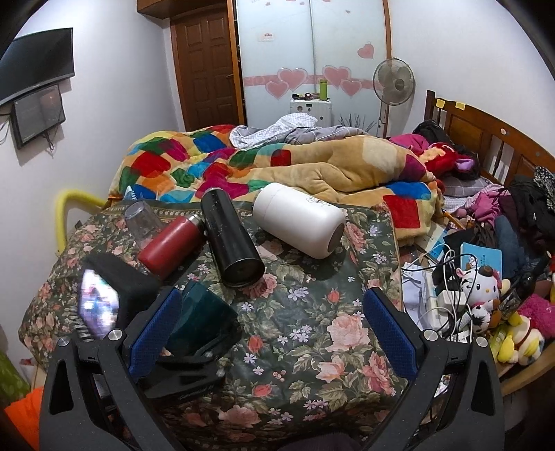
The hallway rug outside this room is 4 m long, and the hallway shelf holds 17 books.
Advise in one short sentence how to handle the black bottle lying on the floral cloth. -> Grip it gently around the middle of its body and lift it slowly so it doesn't roll away.
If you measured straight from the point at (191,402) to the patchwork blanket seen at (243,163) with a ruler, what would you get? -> 76.8 cm.
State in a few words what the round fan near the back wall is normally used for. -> Moving air to cool the room
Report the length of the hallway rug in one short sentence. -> The hallway rug is 4 m long.
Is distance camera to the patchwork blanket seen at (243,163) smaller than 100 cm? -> Yes.
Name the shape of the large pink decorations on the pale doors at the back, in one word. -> Heart
